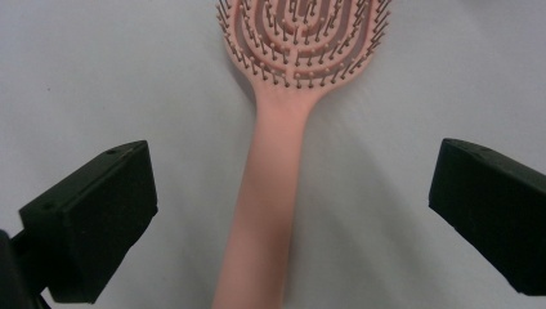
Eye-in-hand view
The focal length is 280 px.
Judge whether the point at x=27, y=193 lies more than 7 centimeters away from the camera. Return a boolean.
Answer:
true
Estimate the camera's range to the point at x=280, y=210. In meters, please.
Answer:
0.115 meters
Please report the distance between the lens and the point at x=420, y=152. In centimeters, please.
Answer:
13.3 centimeters
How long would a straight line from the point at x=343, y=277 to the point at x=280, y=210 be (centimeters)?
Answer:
5.3 centimeters
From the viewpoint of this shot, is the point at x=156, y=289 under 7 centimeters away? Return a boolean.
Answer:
false
